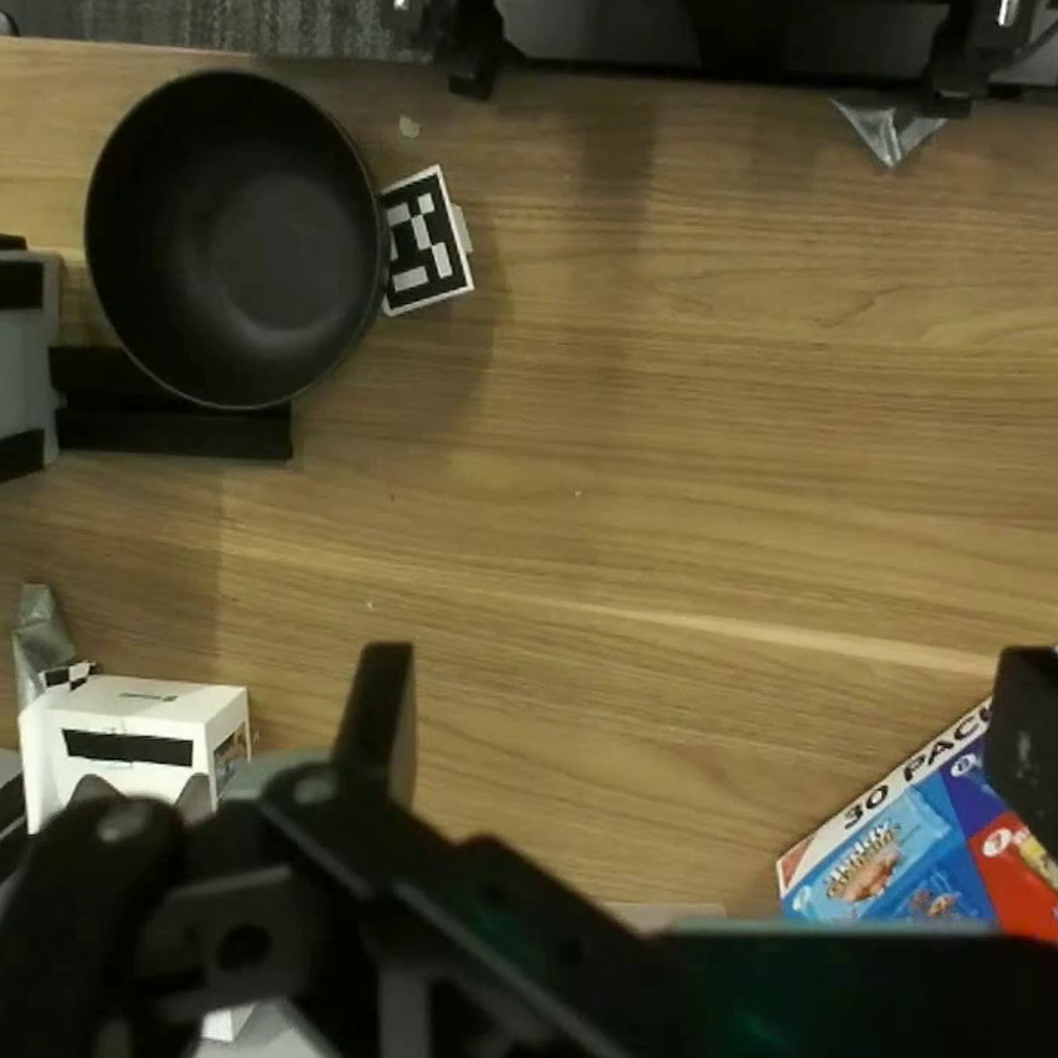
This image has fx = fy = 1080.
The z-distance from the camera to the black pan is 24.8in.
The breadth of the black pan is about 6.7in.
